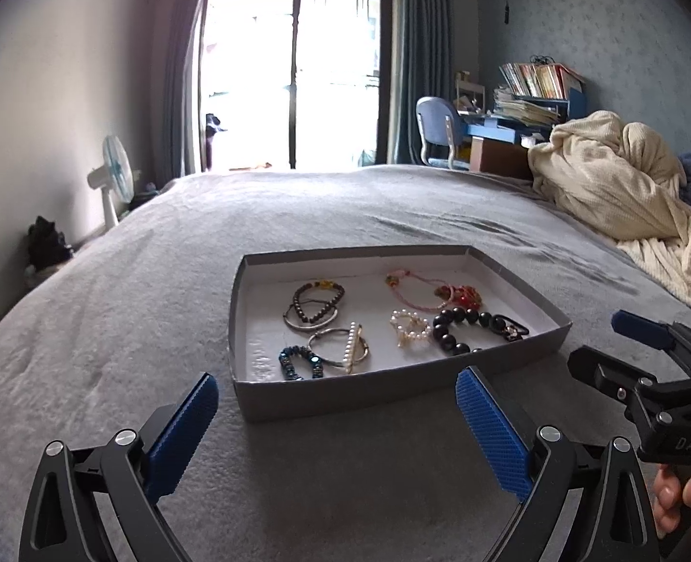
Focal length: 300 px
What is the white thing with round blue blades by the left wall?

It is an electric fan.

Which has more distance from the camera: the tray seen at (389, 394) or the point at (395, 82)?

point at (395, 82)

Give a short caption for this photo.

A shallow box of bracelets and other jewellery sits on a grey-covered bed in front of a robot gripper.

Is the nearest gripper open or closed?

It's open.

